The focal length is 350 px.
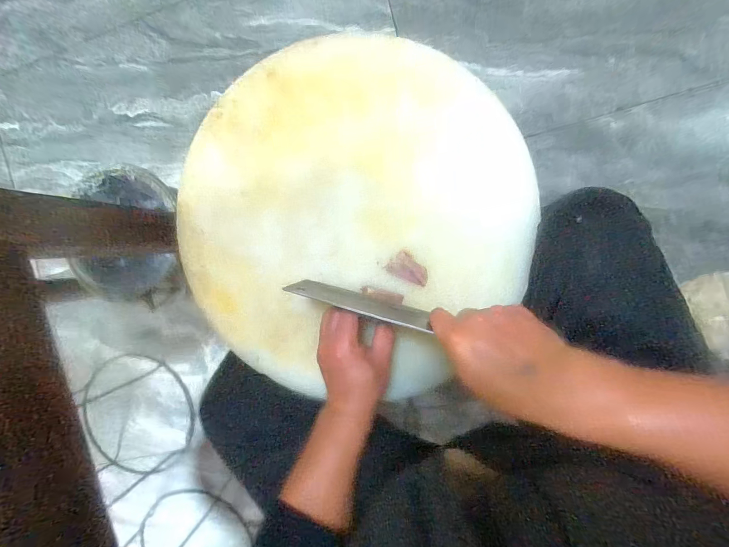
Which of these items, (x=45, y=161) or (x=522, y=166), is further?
(x=45, y=161)

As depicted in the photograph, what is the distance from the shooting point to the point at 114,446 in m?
1.177

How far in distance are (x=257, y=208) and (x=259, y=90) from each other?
0.531 feet

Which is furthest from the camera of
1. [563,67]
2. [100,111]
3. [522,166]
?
[100,111]

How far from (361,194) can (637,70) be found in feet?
3.011

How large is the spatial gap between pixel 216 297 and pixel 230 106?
263 mm

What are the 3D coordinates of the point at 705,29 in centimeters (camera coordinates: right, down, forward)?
(86.7, -62.1, 87.9)

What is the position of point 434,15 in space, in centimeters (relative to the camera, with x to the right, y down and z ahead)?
(18.7, -68.4, 91.5)

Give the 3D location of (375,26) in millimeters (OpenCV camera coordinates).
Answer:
(30, -676, 944)

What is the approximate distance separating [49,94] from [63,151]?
19.4 centimetres

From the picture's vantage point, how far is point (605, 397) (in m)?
0.251

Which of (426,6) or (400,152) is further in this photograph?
(426,6)

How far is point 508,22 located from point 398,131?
0.731 meters

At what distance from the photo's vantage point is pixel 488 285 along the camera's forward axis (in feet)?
1.460

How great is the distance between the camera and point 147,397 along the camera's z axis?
1.161m

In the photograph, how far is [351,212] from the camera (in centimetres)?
47.2

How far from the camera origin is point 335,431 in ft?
1.235

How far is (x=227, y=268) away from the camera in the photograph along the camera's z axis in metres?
0.478

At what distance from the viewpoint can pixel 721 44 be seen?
2.841 feet

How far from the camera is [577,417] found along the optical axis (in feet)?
0.847

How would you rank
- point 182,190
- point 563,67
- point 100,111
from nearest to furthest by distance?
1. point 182,190
2. point 563,67
3. point 100,111

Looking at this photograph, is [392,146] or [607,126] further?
[607,126]

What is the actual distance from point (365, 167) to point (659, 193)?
33.75 inches
